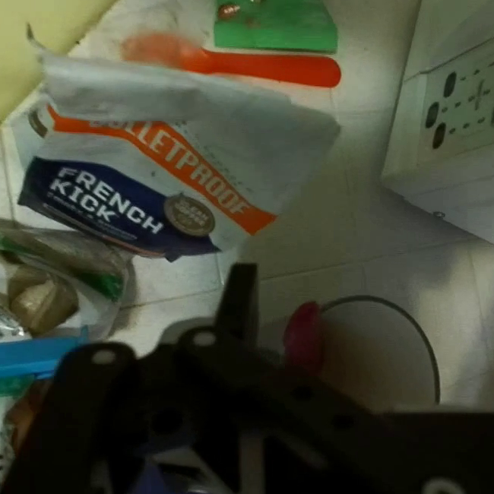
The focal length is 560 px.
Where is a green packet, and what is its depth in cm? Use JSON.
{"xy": [274, 3], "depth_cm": 37.0}
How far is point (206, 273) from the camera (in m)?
0.34
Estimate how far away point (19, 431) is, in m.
0.22
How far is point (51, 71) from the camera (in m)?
0.15
